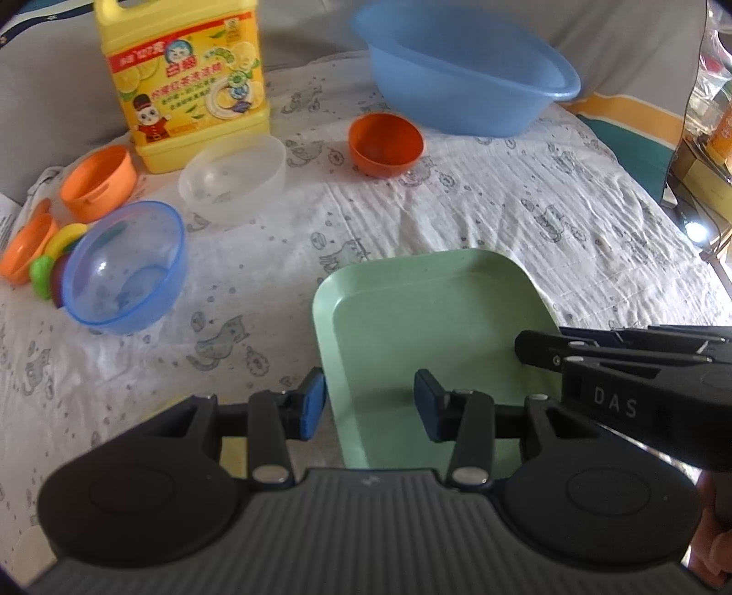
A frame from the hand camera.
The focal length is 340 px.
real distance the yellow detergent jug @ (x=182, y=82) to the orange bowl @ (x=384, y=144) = 199 mm.
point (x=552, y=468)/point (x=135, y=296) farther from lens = Point (x=135, y=296).
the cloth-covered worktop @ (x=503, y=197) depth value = 286 mm.
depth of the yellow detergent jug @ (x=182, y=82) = 227 mm.
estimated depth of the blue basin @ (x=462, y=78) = 242 mm.
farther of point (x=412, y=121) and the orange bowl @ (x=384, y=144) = Point (x=412, y=121).
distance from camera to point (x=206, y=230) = 251 mm.
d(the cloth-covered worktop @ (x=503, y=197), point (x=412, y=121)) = 140 mm.
